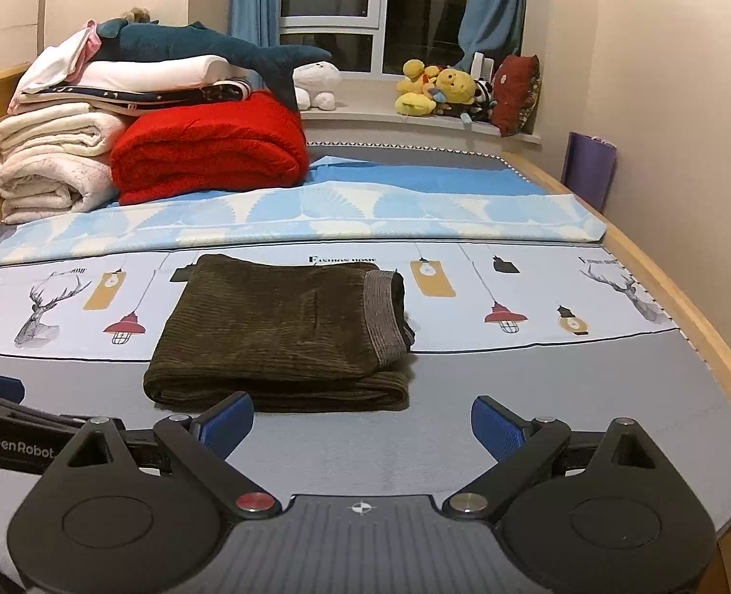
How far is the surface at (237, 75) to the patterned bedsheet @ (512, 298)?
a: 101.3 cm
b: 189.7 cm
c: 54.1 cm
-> a
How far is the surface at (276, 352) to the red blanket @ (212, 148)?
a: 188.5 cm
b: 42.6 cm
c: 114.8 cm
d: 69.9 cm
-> d
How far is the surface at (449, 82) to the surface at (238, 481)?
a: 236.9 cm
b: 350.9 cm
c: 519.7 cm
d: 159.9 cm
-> d
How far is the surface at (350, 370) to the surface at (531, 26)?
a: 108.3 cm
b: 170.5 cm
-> b
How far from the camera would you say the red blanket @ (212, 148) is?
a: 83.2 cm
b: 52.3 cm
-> a
